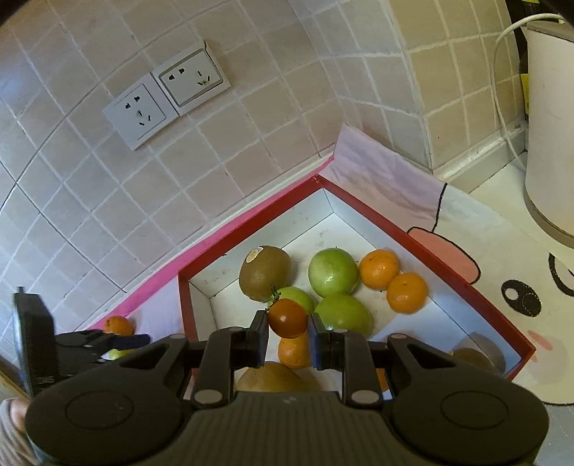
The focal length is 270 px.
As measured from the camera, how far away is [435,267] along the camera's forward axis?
188mm

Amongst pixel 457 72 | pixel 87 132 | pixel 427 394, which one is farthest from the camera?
pixel 87 132

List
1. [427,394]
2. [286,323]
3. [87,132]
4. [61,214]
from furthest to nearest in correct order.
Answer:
[61,214] > [87,132] > [286,323] > [427,394]

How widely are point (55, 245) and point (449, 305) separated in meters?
0.585

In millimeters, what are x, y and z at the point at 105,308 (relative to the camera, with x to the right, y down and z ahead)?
(-380, 114, 465)

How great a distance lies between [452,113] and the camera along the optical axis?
0.806ft

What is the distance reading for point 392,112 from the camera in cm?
28.7

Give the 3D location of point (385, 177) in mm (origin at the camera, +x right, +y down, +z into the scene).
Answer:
(127, -99, 325)

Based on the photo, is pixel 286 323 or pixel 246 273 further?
pixel 246 273

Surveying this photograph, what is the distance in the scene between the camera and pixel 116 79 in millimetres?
263

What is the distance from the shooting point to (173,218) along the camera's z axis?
0.420 metres

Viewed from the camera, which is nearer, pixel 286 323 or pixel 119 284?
pixel 286 323

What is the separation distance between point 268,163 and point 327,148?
0.106 meters

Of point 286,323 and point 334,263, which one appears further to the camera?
point 334,263

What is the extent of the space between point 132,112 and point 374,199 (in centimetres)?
36.4

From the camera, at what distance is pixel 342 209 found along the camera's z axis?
0.322 m

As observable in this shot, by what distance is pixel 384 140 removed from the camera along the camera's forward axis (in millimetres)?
353

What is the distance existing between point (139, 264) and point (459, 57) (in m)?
0.585

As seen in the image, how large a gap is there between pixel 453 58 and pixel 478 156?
0.469 feet

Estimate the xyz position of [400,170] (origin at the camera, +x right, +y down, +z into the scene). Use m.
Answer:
(0.138, -0.101, 0.298)

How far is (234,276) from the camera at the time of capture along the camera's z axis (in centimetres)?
36.2

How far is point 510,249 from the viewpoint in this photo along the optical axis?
7.86 inches

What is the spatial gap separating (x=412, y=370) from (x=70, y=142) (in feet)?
1.543
